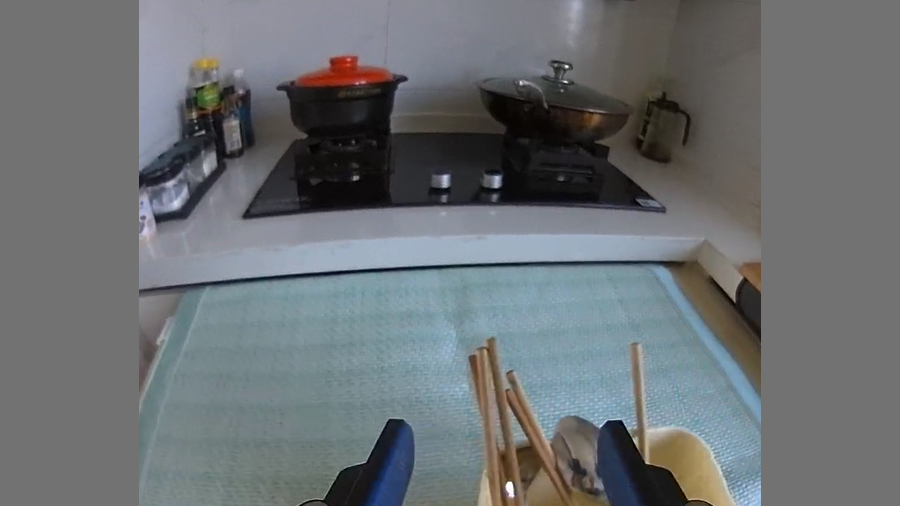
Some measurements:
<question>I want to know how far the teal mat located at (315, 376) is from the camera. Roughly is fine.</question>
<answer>0.44 m</answer>
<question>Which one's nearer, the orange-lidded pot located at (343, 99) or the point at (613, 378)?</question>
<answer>the point at (613, 378)</answer>
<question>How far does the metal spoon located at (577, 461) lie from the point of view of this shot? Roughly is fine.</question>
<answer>0.23 m</answer>
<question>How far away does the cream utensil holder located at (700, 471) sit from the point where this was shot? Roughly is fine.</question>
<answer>0.22 m</answer>
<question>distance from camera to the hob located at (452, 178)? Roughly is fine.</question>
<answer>0.76 m</answer>
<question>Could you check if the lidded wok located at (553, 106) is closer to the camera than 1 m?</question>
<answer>yes</answer>
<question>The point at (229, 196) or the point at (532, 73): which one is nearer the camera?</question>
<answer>the point at (229, 196)</answer>
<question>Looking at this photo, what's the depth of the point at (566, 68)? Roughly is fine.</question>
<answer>0.78 m</answer>
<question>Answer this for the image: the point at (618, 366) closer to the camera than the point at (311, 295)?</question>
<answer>yes</answer>
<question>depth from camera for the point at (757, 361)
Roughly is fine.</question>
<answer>0.47 m</answer>
